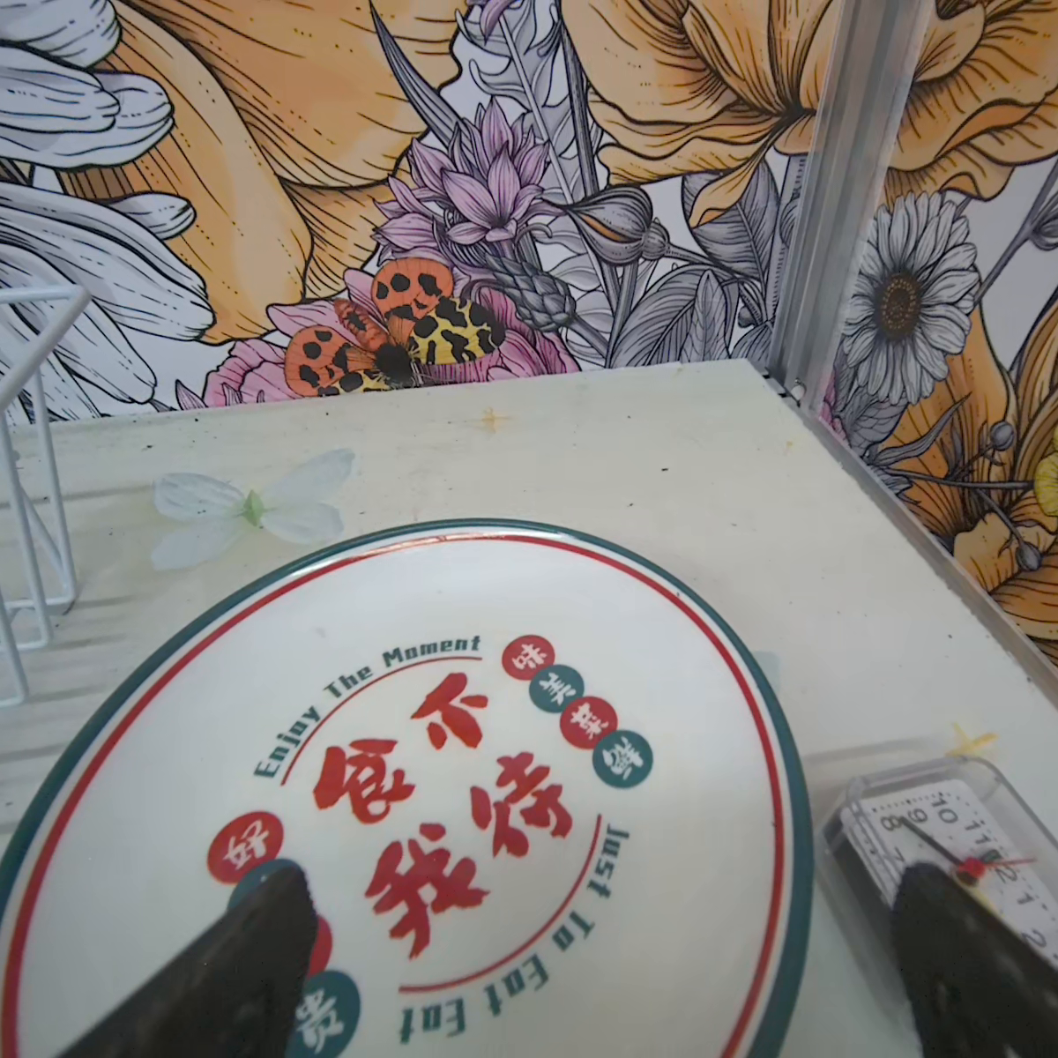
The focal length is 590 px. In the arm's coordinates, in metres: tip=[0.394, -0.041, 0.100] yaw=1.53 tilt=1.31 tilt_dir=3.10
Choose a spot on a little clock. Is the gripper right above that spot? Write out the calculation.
Little clock: at (957, 822)
Where the gripper would land: (594, 1009)
Gap right in the image ≈ 0.108 m
Gap up in the image ≈ 0.046 m
Image right, in the arm's axes = (cos(yaw), sin(yaw)) = (cos(1.53), sin(1.53)) = (0.041, 0.999)
Image up, in the arm's axes = (-sin(yaw), cos(yaw)) = (-0.999, 0.041)
Move = gap right · image right + gap up · image up = 0.108 · (0.041, 0.999) + 0.046 · (-0.999, 0.041) = (-0.042, 0.110) m
Goal = tip + move = (0.394, -0.041) + (-0.042, 0.110) = (0.352, 0.069) m
Distance to move = √((-0.042)² + 0.110²) = 0.118 m
Lined up (within 0.02 m)? 0.118 ≥ 0.02, so no
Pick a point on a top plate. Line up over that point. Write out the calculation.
Top plate: at (415, 733)
Where the gripper would land: (594, 1009)
Gap right in the image ≈ -0.057 m
Gap up in the image ≈ 0.069 m
Image right, in the arm's axes = (cos(yaw), sin(yaw)) = (cos(1.53), sin(1.53)) = (0.041, 0.999)
Image up, in the arm's axes = (-sin(yaw), cos(yaw)) = (-0.999, 0.041)
Move = gap right · image right + gap up · image up = -0.057 · (0.041, 0.999) + 0.069 · (-0.999, 0.041) = (-0.071, -0.054) m
Goal = tip + move = (0.394, -0.041) + (-0.071, -0.054) = (0.323, -0.095) m
Distance to move = √((-0.071)² + (-0.054)²) = 0.089 m
Lined up to begin with (within 0.02 m)? 0.089 ≥ 0.02, so no
